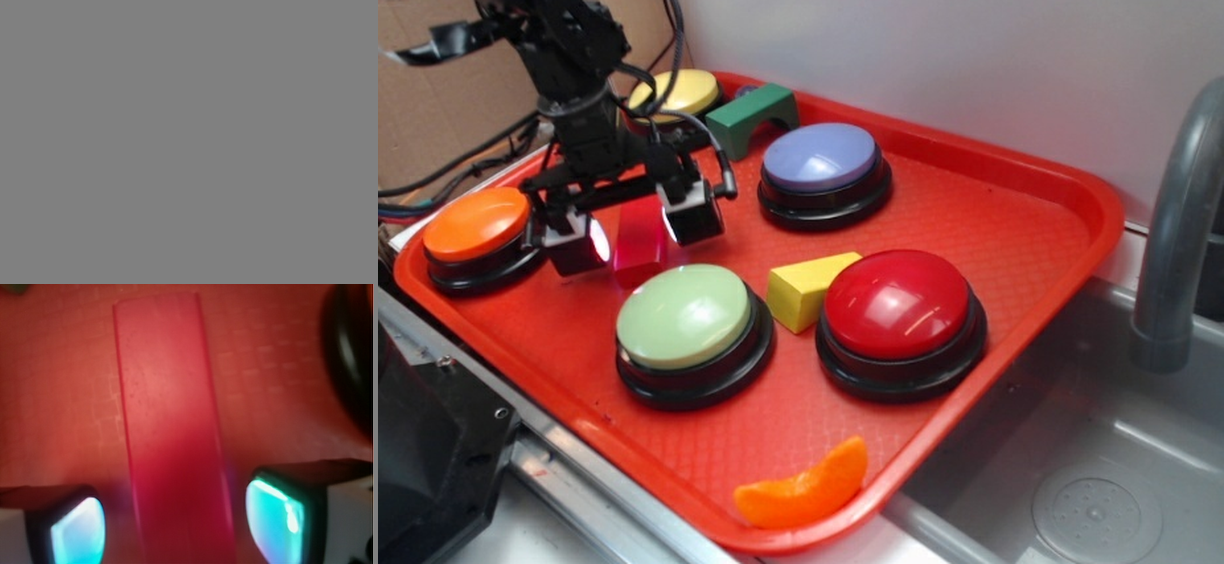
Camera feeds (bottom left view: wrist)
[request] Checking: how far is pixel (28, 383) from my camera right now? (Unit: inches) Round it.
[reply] 4 inches
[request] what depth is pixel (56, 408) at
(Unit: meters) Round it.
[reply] 0.09 meters
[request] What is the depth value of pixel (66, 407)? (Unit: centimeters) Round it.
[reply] 9 centimeters
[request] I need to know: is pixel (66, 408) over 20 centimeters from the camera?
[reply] no
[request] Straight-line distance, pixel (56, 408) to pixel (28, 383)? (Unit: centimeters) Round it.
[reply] 2 centimeters
